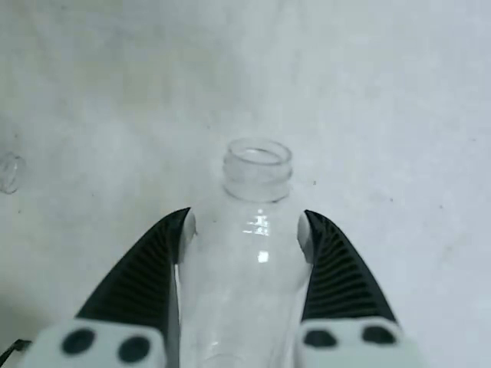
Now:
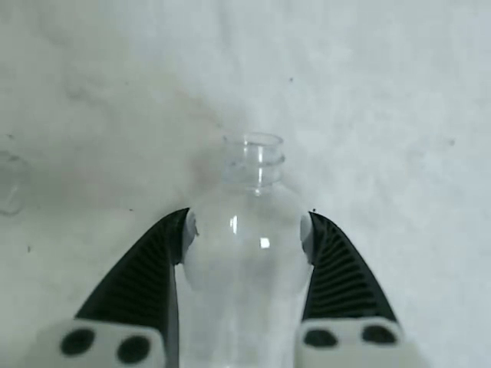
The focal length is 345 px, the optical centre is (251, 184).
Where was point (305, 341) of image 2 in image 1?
on the gripper
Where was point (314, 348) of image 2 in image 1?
on the gripper
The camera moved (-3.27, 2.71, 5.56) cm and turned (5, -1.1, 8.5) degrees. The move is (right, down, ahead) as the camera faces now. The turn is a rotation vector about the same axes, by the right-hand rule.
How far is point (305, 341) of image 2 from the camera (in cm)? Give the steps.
In image 1: it moves with the camera, so can't triangulate
Estimated depth ≈ 7.6 cm
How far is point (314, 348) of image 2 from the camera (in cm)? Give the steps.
In image 1: it moves with the camera, so can't triangulate
Estimated depth ≈ 7.5 cm
